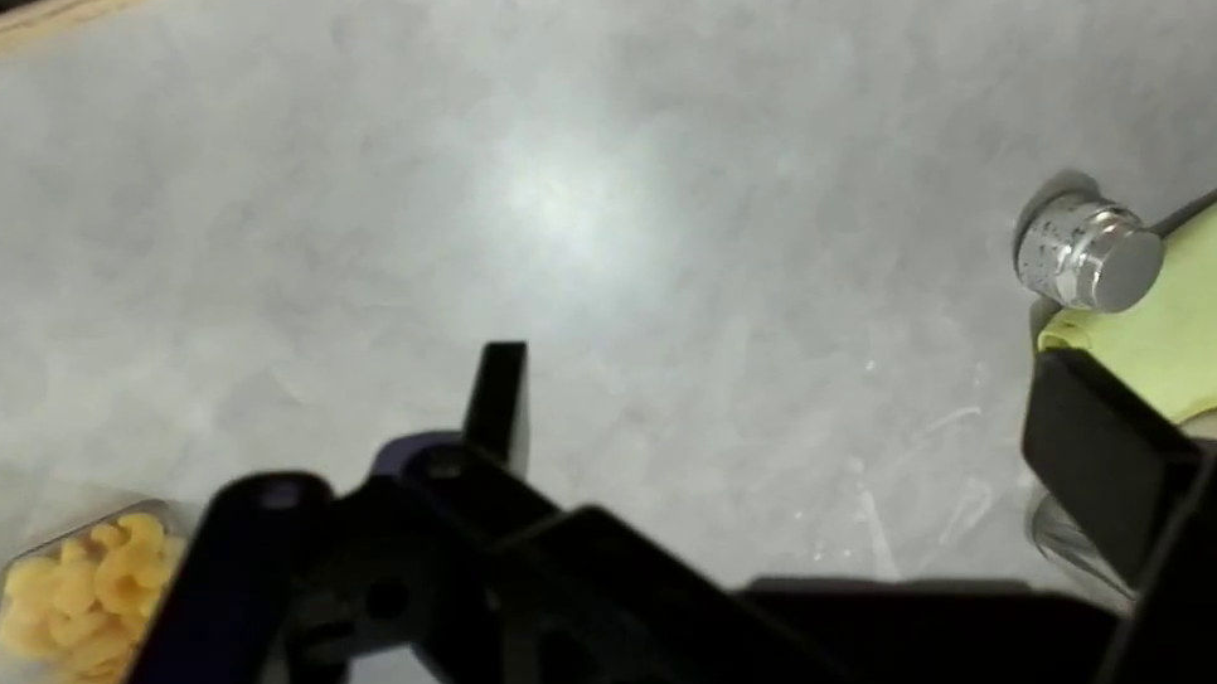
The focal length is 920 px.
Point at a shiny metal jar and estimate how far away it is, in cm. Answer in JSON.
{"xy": [1091, 253], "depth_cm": 63.1}
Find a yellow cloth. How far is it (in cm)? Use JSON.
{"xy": [1169, 345], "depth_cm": 77.0}
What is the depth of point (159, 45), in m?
0.412
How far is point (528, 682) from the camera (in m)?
0.098
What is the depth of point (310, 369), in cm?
50.2
